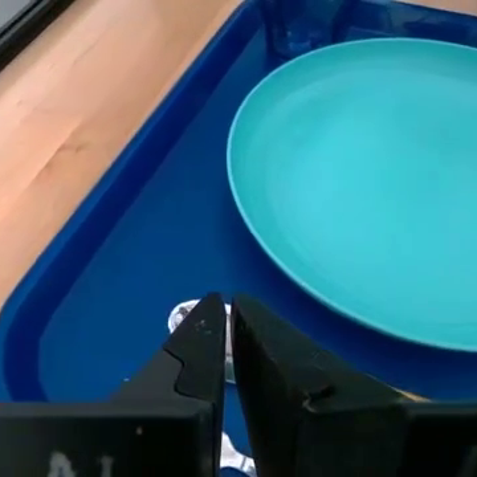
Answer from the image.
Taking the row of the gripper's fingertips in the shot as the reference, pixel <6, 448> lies below it.
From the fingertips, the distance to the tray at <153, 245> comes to 18 cm.
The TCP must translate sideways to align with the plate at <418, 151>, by 16 cm to the right.
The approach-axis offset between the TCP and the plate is 22 cm.
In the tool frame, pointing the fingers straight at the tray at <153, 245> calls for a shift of 3 cm to the left and 4 cm down.
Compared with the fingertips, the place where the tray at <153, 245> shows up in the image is higher.
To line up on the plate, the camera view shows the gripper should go up.
